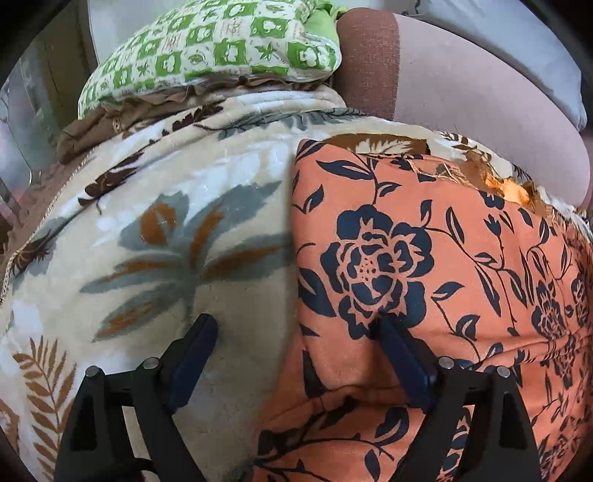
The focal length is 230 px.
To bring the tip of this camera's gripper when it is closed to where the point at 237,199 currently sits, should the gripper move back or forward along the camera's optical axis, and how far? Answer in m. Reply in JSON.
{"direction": "forward", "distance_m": 0.031}

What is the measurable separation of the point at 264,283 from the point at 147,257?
8.6 centimetres

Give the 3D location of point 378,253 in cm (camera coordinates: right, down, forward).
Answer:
(4.6, -0.1, 12.1)

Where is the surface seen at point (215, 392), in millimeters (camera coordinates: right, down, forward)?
(-40, 68, 93)

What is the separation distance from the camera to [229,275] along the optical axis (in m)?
0.129

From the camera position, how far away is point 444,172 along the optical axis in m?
0.185

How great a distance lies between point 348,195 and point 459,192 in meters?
0.097

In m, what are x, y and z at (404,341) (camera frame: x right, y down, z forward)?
(0.046, 0.036, 0.083)

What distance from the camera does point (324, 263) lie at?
11.8cm

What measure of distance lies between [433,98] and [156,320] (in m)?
0.435

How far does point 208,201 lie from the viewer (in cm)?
15.9

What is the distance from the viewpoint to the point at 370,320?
107 mm

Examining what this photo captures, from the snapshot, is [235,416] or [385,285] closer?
[235,416]

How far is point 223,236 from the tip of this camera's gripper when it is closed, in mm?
68

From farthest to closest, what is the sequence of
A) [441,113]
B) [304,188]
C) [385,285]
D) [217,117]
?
[441,113] → [217,117] → [304,188] → [385,285]

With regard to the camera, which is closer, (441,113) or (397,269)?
(397,269)

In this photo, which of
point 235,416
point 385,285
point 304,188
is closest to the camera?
point 235,416

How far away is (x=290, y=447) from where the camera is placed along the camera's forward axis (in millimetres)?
75

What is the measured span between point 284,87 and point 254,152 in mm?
135

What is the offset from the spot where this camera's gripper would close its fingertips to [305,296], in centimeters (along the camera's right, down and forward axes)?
(0.5, -1.4, -1.9)

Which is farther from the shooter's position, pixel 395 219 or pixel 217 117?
pixel 217 117

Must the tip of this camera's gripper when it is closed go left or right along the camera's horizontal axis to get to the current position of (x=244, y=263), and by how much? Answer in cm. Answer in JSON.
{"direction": "left", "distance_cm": 3.0}

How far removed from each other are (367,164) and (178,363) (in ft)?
0.538

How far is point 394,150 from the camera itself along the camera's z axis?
8.23 inches

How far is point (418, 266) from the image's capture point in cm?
11.7

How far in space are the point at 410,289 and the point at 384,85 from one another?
327 mm

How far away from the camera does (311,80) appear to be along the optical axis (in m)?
0.227
